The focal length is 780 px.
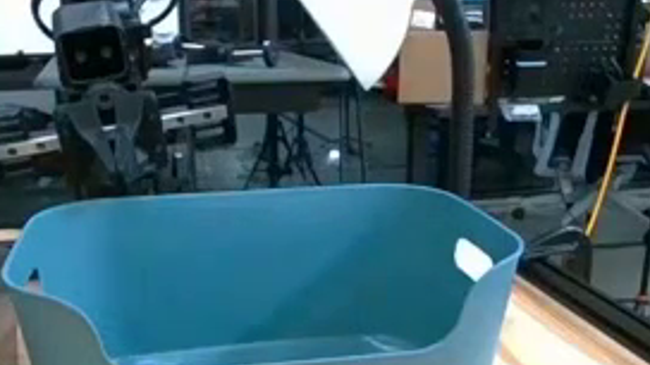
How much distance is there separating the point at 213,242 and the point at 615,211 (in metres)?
3.160

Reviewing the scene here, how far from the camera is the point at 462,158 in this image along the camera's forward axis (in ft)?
2.367

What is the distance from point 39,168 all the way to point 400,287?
0.899 ft

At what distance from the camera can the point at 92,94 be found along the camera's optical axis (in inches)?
21.68

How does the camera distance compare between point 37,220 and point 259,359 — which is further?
point 259,359

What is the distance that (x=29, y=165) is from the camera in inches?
21.85

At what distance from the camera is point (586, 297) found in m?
0.647

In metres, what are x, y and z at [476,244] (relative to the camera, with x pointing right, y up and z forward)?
(0.094, -0.040, 0.485)

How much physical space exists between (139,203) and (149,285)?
5.7 centimetres

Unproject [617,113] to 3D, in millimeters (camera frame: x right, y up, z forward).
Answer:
(929, 212, 2557)

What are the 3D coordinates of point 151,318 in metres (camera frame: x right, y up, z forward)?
(-0.120, -0.095, 0.525)

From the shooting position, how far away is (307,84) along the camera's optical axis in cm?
117.7

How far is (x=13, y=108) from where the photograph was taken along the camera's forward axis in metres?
0.555

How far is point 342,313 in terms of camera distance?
0.555 m

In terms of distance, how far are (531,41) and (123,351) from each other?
2.011m

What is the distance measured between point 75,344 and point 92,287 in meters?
0.152

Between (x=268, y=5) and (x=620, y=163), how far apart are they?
1718 millimetres

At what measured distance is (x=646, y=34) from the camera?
2509mm

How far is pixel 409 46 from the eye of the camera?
2.517m
